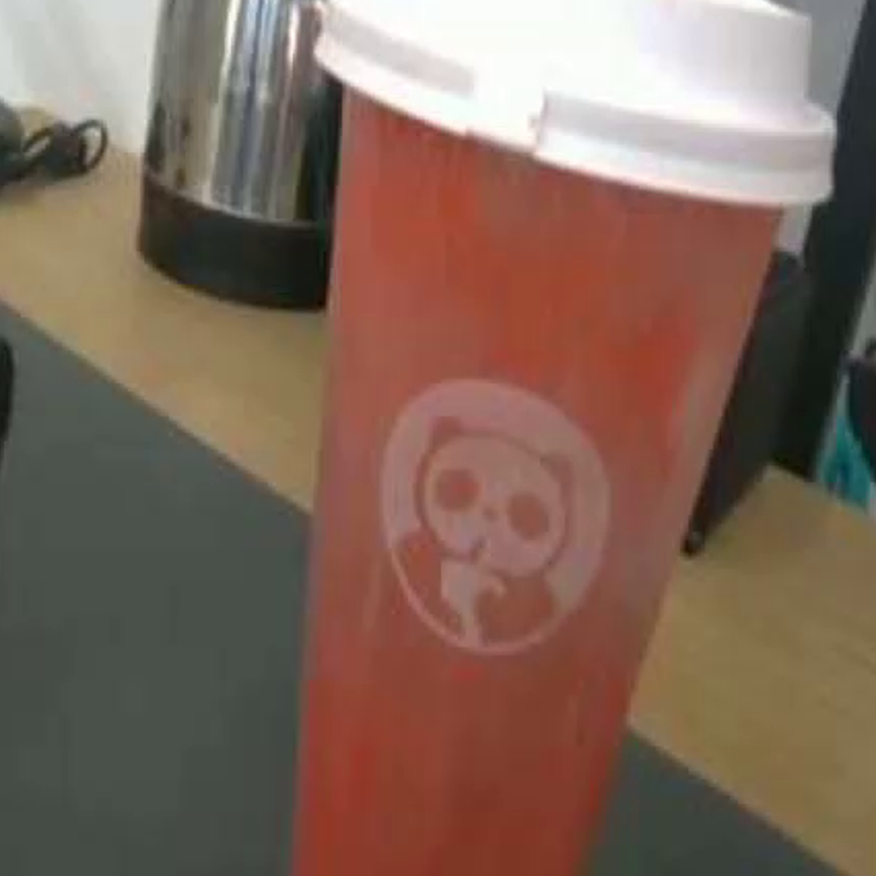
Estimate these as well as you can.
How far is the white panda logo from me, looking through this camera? 6.3 inches
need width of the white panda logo 1.4 inches
